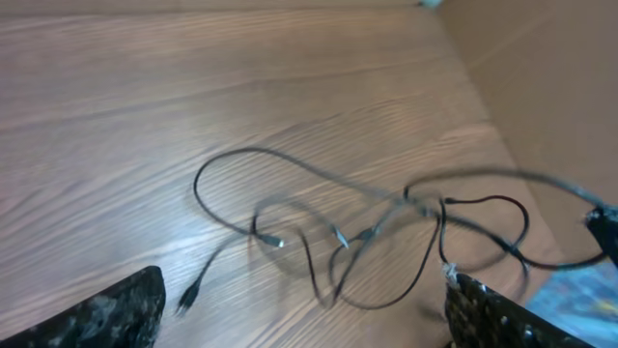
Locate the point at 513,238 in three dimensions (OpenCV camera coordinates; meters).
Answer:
(0.497, 0.156, 0.761)

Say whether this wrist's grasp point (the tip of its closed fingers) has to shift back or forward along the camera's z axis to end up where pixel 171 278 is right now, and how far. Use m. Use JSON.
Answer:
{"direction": "forward", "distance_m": 0.326}

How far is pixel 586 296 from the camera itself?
829 mm

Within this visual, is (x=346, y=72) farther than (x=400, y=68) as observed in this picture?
No

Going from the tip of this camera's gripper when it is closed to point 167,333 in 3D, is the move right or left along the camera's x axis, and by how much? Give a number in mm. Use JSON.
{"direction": "left", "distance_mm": 183}

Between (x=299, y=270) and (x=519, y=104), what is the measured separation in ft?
2.374

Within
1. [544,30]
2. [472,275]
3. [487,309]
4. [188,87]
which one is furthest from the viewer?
[544,30]

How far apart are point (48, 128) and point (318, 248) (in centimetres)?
42.2

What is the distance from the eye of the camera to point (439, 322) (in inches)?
23.25

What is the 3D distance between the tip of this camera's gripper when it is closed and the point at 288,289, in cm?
41.8

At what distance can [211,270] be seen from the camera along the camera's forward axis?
0.447 metres

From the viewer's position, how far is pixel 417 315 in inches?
22.58

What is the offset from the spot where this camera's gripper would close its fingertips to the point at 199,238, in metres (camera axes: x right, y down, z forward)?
(-0.159, 0.058, 0.357)

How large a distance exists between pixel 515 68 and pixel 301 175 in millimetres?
652

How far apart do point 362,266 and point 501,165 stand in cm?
53.4

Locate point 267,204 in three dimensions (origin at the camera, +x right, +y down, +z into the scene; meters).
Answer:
(-0.069, 0.049, 0.513)

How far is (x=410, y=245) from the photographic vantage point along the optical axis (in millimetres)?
616

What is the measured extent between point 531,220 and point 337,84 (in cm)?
62.7

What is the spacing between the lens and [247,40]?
0.595 meters

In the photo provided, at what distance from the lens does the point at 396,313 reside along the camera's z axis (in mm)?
556

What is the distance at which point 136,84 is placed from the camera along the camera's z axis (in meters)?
0.479

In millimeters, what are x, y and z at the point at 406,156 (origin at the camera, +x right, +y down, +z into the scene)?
(209, -40, 684)

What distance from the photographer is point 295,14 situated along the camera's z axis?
2.195 ft

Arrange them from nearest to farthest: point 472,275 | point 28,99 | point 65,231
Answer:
point 65,231
point 28,99
point 472,275

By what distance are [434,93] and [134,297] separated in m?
0.838

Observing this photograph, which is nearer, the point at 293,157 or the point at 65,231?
the point at 65,231

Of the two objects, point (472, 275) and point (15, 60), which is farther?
point (472, 275)
